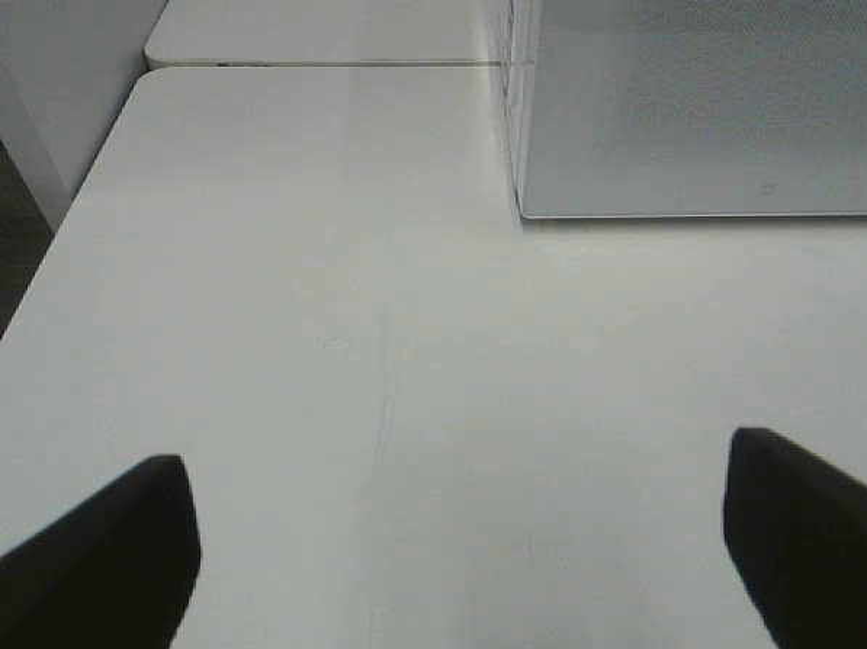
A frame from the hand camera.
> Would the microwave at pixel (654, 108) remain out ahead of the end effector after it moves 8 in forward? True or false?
True
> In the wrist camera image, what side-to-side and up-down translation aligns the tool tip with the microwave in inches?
Right by 5.1 in, up by 1.3 in
